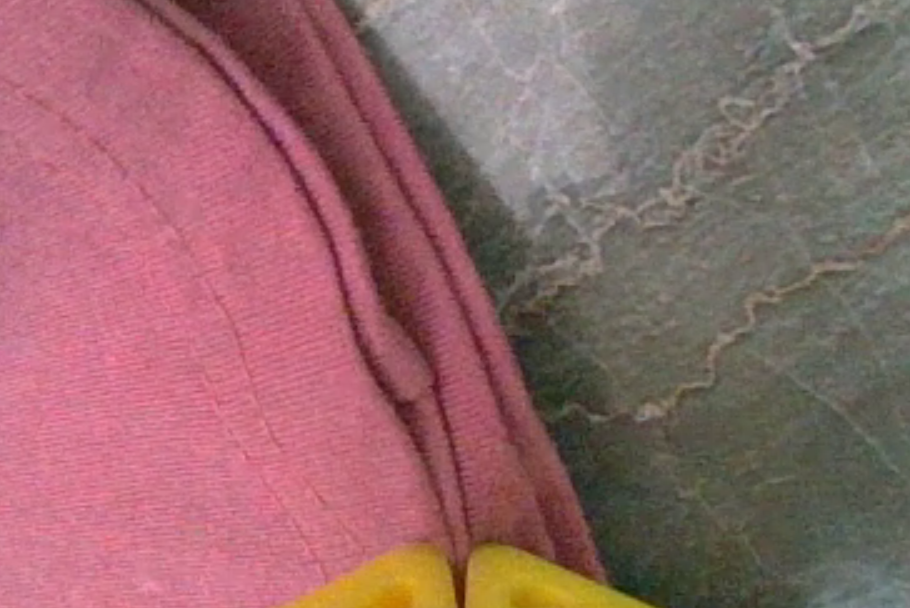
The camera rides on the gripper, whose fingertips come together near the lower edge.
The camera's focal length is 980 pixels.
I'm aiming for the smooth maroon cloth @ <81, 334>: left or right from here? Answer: Left.
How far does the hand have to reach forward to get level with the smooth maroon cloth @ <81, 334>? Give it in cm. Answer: 2.1 centimetres.
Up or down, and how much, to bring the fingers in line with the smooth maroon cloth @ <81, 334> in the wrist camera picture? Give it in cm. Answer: Up: 1.6 centimetres.
